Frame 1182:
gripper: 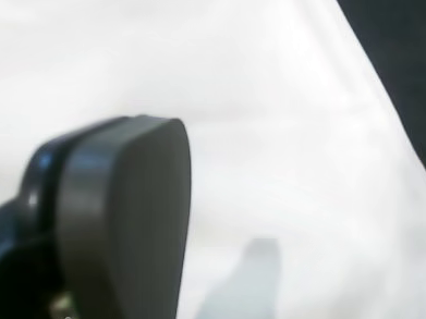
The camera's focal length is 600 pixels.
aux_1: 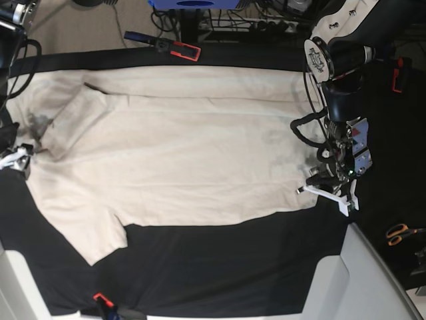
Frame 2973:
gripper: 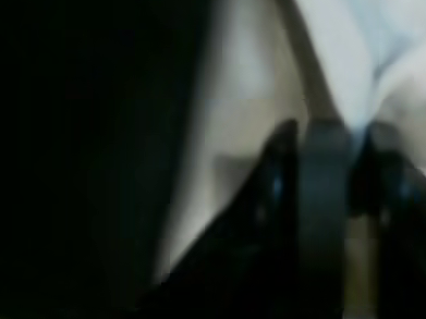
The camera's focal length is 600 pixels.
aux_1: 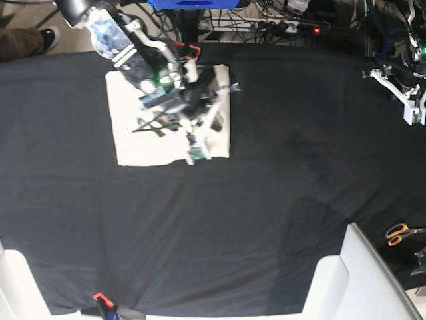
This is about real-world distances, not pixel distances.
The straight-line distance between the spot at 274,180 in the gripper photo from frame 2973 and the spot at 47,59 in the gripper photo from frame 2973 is 5.5 inches.
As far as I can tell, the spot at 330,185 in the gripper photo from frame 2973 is 3.7 inches from the camera.
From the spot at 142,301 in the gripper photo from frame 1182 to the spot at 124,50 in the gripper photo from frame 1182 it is 5.2 inches.
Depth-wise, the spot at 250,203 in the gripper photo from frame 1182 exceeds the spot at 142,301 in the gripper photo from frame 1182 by 3.7 inches.
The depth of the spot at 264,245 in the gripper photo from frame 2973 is 3.5 inches.
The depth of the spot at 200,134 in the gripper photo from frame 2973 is 7.8 inches.
